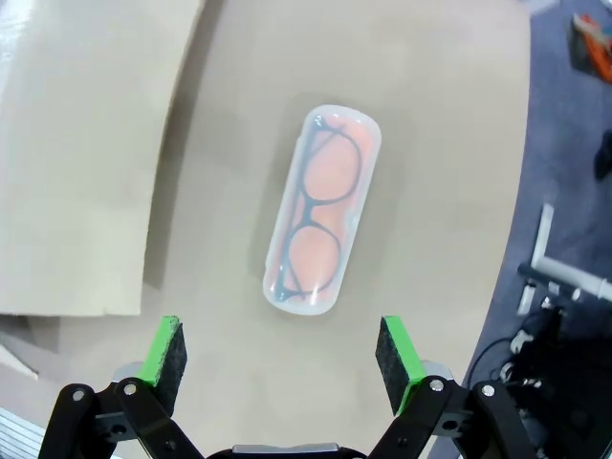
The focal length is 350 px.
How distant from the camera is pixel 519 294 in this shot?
1.30 m

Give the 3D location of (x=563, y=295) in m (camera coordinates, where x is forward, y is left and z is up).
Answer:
(1.009, -0.943, -0.217)

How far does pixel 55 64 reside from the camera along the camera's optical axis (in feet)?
0.55

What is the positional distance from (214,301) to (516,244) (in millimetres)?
1366

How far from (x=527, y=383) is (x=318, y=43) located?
1.49 m

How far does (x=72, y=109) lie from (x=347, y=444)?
40.1cm

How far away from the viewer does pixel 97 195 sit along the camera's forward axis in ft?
0.69

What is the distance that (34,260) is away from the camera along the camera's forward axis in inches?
7.50

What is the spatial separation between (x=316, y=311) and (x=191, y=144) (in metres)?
0.17

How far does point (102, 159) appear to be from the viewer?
20.6 centimetres

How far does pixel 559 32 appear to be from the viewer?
1.12 metres

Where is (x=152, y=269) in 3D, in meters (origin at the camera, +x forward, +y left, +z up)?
(0.277, 0.133, -0.029)

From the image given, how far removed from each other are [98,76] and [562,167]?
166.7 centimetres

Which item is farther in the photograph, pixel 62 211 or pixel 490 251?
pixel 490 251

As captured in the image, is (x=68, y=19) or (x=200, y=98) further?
(x=200, y=98)

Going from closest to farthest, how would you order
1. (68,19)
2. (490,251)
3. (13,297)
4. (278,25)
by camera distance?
1. (68,19)
2. (13,297)
3. (278,25)
4. (490,251)

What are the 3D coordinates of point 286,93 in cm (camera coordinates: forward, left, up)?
(26.4, 1.6, 11.5)

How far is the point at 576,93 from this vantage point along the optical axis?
1176mm

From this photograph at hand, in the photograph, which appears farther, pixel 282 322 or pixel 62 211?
pixel 282 322

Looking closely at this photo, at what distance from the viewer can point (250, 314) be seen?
0.959 feet

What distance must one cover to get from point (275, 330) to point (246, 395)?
78 mm

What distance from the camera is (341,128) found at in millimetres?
272

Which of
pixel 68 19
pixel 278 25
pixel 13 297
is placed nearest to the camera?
pixel 68 19
